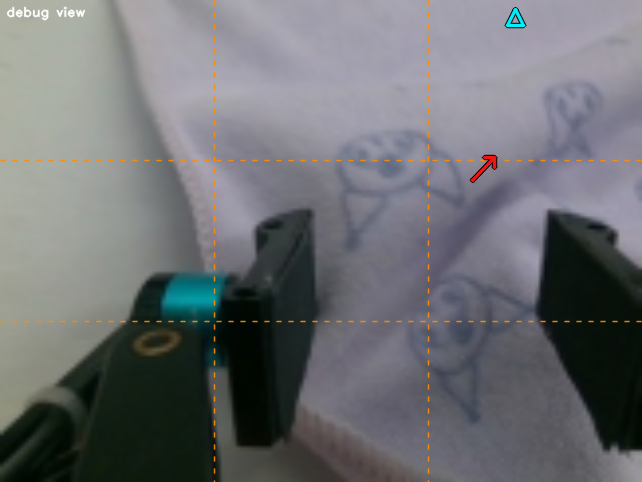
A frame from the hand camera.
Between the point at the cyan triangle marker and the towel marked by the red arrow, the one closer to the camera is the towel marked by the red arrow.
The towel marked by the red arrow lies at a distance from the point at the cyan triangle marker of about 8.3 cm.
